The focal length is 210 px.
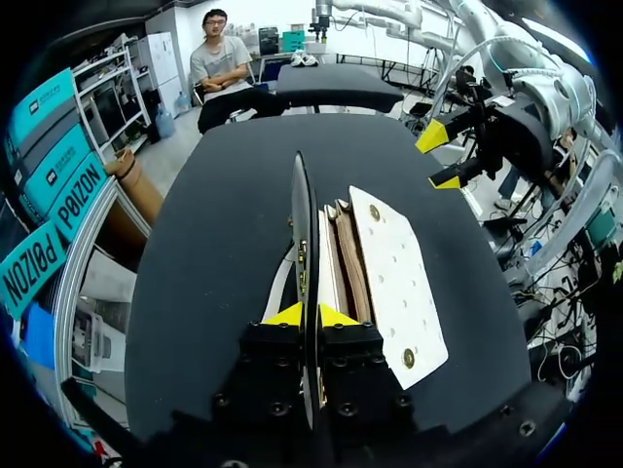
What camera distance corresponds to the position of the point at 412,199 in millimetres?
380

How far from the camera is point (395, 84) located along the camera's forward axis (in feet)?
11.901

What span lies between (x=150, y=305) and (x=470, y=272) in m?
0.552

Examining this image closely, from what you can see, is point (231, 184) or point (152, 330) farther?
point (231, 184)

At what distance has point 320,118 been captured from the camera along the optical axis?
61.4cm

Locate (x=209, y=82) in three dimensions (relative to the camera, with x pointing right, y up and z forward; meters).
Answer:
(-0.767, 1.133, 1.114)

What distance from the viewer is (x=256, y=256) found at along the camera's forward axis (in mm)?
309

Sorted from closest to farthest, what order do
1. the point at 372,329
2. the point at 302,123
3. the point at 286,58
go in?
the point at 372,329 → the point at 302,123 → the point at 286,58

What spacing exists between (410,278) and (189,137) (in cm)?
333.9

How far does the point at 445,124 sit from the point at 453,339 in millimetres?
284

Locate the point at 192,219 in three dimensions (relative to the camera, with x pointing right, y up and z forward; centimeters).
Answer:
(-23.4, 2.4, 35.8)

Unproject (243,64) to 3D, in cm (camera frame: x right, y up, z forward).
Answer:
(-53.5, 133.0, 117.4)

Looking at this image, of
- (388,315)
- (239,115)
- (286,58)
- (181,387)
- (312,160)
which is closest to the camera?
(388,315)

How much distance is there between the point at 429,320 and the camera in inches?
7.16

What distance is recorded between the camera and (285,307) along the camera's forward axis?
259 millimetres

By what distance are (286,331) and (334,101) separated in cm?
113.0

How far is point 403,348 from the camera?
5.55 inches

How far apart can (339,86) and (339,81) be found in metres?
0.144

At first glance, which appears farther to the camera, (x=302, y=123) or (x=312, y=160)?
(x=302, y=123)

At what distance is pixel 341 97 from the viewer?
2.998ft

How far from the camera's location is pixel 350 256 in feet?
0.570

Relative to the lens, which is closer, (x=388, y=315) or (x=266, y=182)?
(x=388, y=315)

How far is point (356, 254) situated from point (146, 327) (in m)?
0.339
